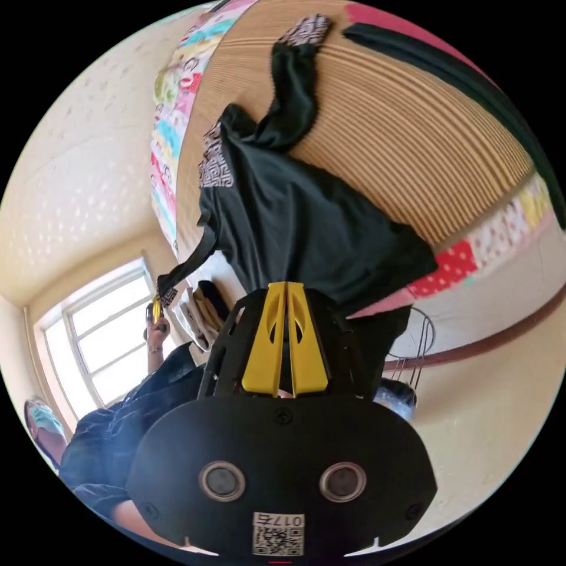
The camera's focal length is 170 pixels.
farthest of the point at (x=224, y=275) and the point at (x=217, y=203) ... the point at (x=224, y=275)
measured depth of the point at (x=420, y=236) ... 0.19 m
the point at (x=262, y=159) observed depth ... 0.28 m
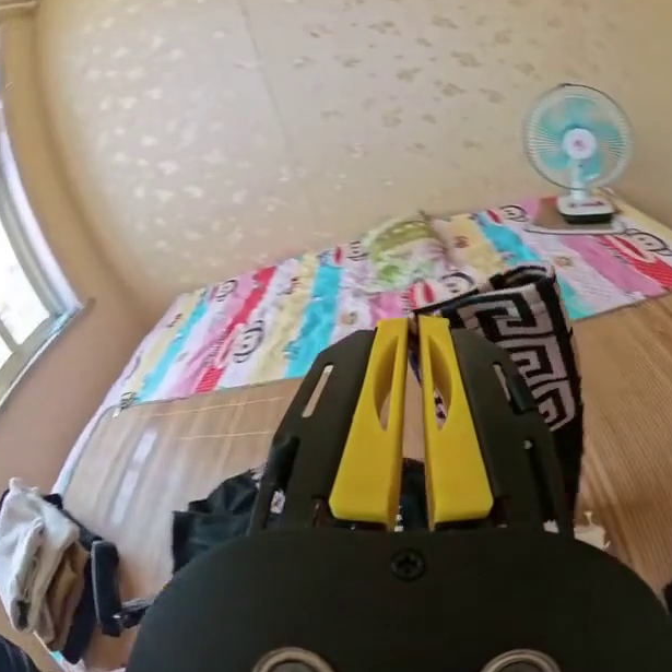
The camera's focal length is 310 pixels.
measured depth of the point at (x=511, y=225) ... 1.05 m
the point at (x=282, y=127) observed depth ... 1.19 m
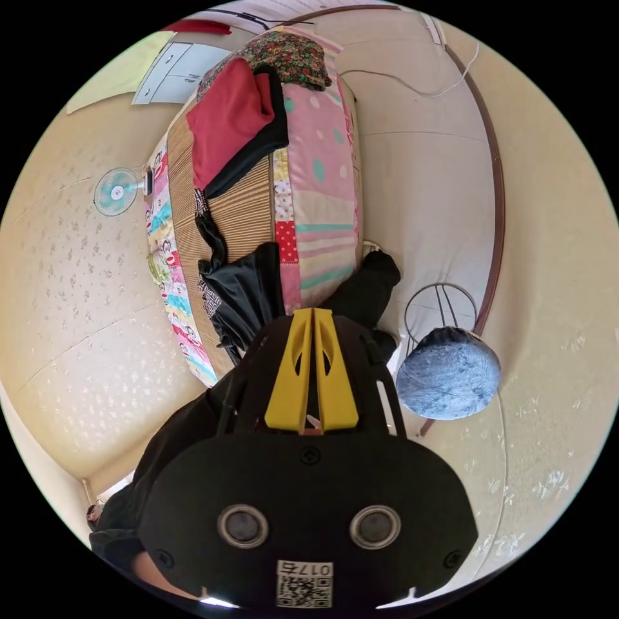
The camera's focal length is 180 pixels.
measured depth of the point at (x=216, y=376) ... 1.45 m
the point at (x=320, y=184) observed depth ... 0.49 m
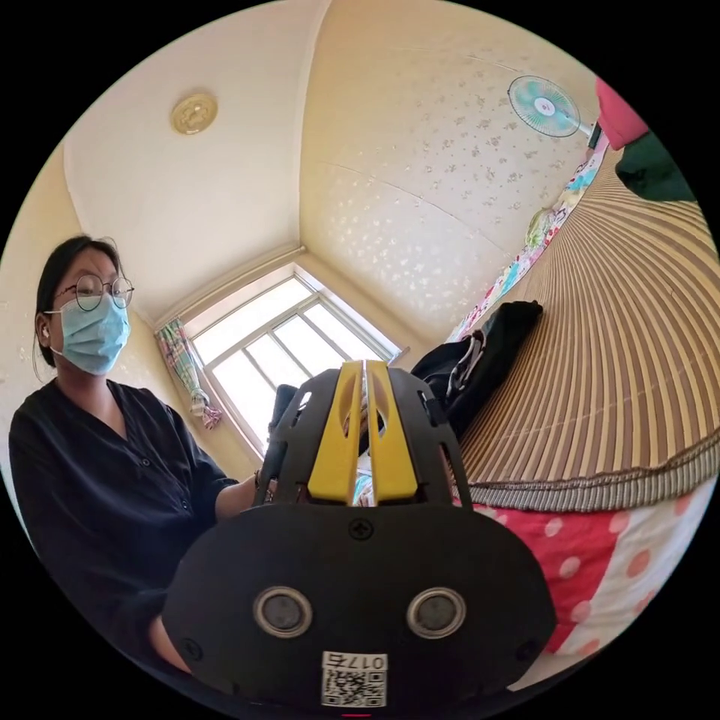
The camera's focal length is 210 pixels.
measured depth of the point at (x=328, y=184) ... 1.95 m
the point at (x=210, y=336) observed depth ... 2.42 m
